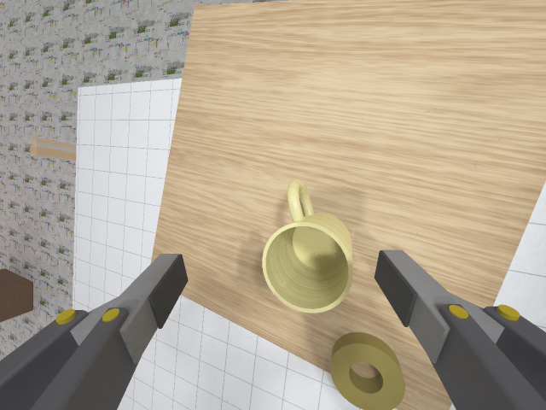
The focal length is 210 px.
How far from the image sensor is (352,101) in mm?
220

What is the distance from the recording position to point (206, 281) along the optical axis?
0.298 meters

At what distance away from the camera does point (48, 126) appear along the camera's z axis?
1935 millimetres

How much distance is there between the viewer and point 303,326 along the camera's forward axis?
25.1cm

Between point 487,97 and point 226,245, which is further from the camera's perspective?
point 226,245

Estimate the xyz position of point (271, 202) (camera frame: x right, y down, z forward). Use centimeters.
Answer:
(-0.2, -0.4, 25.7)

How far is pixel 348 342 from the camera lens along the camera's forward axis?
0.219 meters

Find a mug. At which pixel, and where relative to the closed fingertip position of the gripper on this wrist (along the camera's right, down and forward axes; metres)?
(309, 257), offset (0.039, 0.031, 0.137)

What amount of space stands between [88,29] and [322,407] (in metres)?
2.697

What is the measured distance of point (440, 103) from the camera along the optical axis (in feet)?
0.638

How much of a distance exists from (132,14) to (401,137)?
2180mm

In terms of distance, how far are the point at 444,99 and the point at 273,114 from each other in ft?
0.561

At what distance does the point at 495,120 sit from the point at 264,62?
0.239 metres

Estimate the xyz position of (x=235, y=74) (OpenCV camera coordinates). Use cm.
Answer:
(-4.8, -16.8, 26.6)

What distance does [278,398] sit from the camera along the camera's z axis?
0.267 metres

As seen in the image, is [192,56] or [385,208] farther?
[192,56]

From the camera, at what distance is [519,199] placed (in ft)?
0.586

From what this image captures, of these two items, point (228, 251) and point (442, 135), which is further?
point (228, 251)
